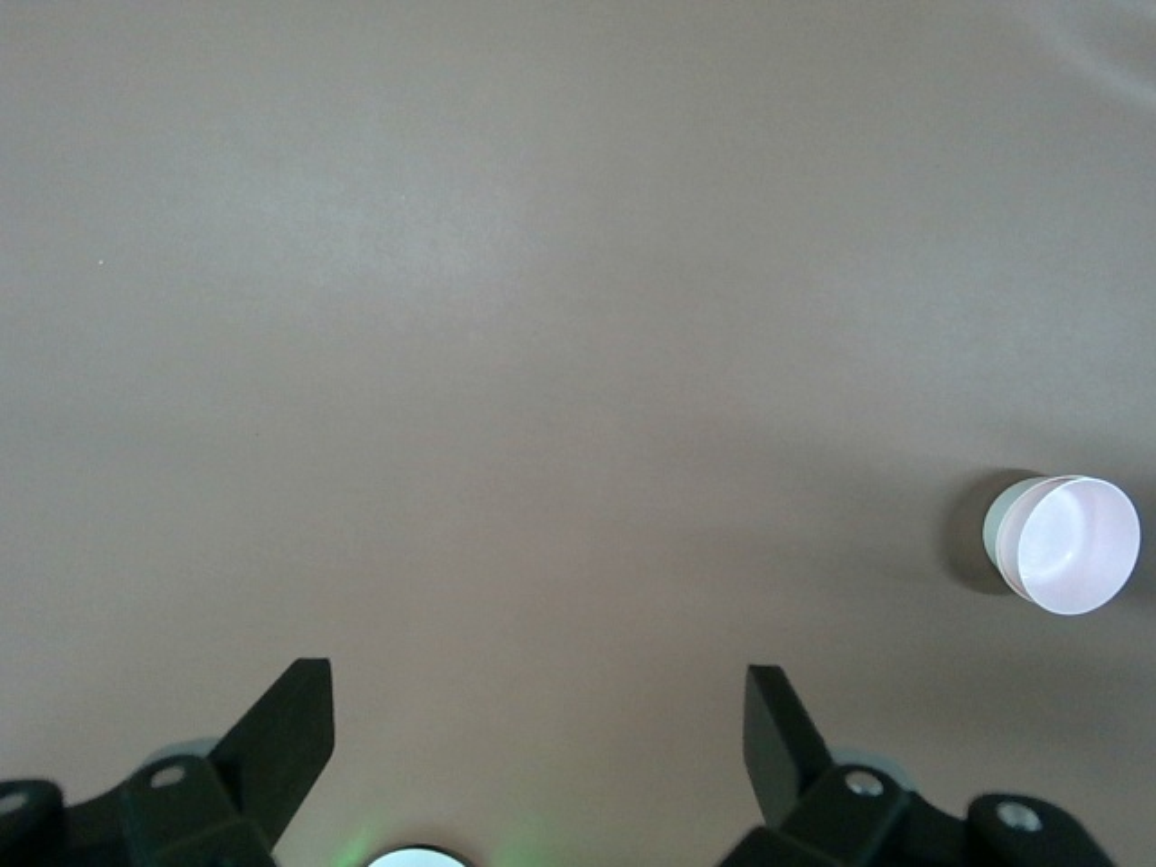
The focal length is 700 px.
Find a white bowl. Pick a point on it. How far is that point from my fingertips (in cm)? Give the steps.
Where the fingertips would meet: pixel (539, 706), depth ≈ 16.4 cm
White bowl: pixel (1016, 531), depth ≈ 59.2 cm
Ahead = object depth - fingertip depth = 59.2 - 16.4 = 42.8 cm
Right of the fingertips ≈ 37.9 cm
Down from the fingertips ≈ 1.5 cm
Straight-line distance = √(ahead² + right² + down²) = √(42.8² + 37.9² + 1.5²) = 57.2 cm
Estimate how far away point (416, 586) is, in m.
0.671
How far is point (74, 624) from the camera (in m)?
0.685
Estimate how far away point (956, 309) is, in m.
0.623
